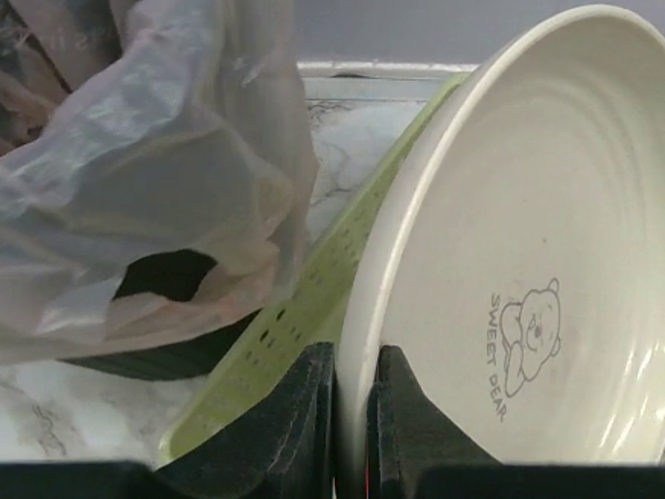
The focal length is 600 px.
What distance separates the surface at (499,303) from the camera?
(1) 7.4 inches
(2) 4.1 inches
(1) 7.4 inches
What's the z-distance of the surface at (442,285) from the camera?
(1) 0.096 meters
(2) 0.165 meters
(2) 0.165 meters
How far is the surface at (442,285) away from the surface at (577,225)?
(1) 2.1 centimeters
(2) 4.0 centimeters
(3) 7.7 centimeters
(3) 7.7 centimeters
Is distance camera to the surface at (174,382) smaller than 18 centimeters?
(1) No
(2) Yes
(1) No
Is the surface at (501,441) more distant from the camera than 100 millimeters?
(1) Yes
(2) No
(1) Yes
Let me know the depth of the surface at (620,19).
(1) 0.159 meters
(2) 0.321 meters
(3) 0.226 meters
(1) 0.159 meters
